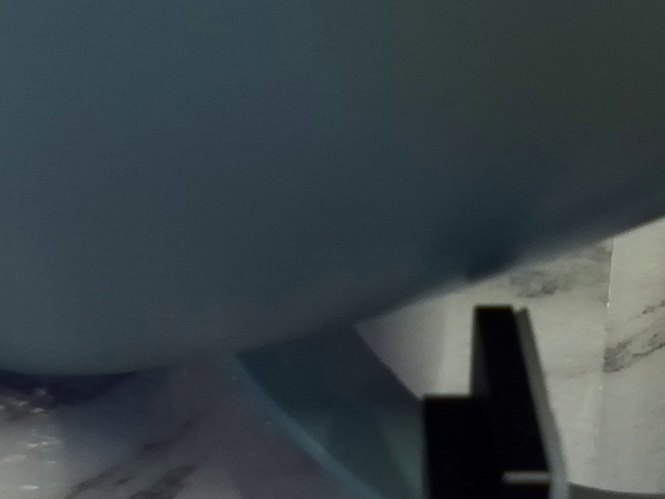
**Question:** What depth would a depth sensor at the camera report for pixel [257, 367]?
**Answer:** ~18.9 centimetres

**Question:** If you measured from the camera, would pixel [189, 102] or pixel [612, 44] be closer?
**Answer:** pixel [612, 44]

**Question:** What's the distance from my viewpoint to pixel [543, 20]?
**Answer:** ~9.2 centimetres

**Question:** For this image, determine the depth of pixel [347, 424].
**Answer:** ~18.9 centimetres

